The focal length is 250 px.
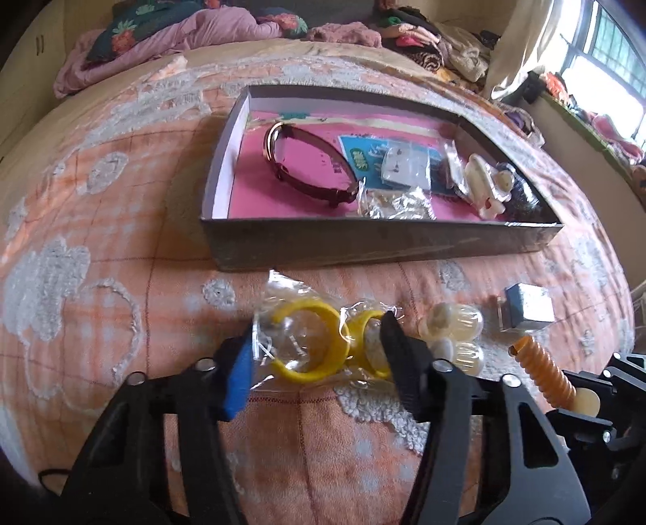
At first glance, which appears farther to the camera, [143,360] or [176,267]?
[176,267]

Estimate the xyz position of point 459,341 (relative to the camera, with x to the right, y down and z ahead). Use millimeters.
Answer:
(67, 41, 104)

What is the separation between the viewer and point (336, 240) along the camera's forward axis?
123mm

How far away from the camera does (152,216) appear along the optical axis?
14.6 cm

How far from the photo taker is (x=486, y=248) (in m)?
0.16

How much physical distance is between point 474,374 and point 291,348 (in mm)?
91

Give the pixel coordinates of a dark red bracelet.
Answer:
(307, 162)

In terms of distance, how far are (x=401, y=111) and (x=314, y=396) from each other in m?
0.33

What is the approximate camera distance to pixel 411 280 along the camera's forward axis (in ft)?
0.48

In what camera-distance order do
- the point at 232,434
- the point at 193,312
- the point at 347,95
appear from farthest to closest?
the point at 347,95 > the point at 193,312 > the point at 232,434

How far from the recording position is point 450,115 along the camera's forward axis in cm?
28.3

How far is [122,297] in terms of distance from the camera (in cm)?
11.0

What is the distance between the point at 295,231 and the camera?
0.11 meters

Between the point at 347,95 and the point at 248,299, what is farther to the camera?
the point at 347,95

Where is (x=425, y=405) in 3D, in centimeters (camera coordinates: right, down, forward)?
(3.2, 4.6, 6.2)

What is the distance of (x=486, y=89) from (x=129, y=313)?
1.92 meters

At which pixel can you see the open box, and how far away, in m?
[376, 246], 0.133 m

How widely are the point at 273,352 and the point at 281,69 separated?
542 mm

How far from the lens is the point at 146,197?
15.6 cm
